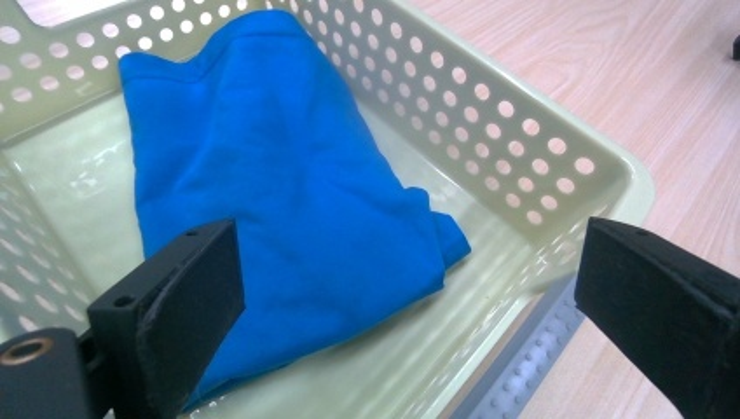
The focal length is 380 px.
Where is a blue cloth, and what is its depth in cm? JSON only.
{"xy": [255, 151], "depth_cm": 20.5}
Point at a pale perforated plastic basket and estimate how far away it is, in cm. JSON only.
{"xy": [517, 170], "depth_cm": 20.2}
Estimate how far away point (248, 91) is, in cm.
22.3
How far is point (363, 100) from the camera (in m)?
0.263
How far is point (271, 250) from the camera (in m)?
0.183
